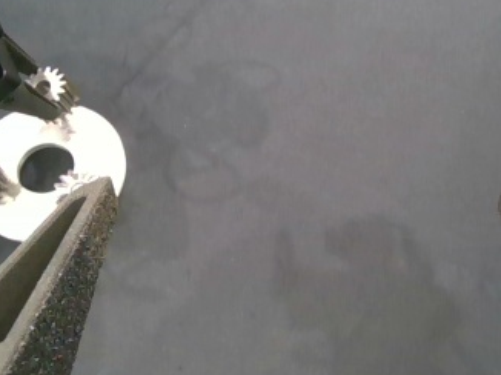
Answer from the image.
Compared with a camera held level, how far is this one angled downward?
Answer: 64°.
